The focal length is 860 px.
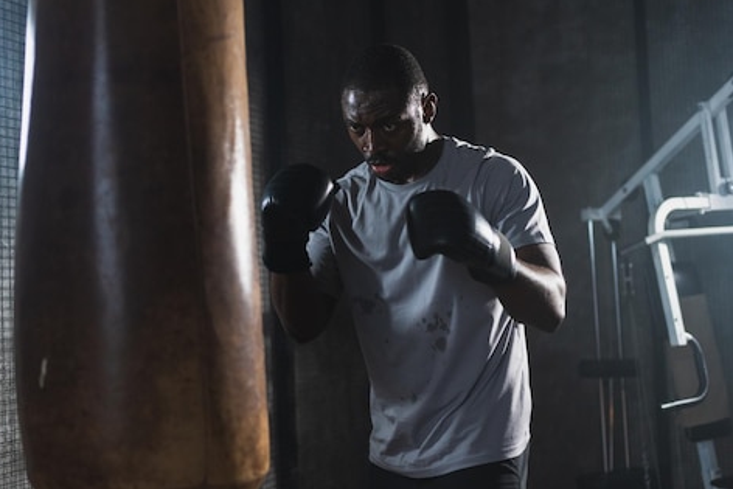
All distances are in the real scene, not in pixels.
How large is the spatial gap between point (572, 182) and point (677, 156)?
1.79 ft

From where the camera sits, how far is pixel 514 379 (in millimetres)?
1926

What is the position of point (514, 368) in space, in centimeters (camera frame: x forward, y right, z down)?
(194, 33, 28)

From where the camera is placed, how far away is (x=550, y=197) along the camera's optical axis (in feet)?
15.3

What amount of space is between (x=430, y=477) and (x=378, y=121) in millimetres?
796

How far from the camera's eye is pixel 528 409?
200 centimetres

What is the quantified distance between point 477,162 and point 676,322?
1599 millimetres

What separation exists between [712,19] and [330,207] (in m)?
3.23

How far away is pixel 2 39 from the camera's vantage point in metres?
2.49

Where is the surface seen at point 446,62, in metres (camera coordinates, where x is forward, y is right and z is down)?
(4.82, 0.45, -1.01)

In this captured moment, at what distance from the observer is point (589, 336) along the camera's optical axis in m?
4.54

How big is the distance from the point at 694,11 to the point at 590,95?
2.14ft

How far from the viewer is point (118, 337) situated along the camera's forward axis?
34.1 inches

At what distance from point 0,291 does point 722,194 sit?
8.59 ft

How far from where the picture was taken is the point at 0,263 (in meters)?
2.47

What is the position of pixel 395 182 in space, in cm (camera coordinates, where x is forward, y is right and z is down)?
(204, 7, -15)

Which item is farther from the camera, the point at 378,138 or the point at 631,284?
the point at 631,284

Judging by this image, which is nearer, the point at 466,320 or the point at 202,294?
the point at 202,294

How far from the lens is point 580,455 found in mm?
4490

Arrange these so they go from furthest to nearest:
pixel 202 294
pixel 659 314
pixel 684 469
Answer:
1. pixel 684 469
2. pixel 659 314
3. pixel 202 294

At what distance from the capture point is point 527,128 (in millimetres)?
4716

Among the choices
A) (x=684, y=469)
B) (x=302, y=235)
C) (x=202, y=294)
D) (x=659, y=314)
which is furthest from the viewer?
(x=684, y=469)
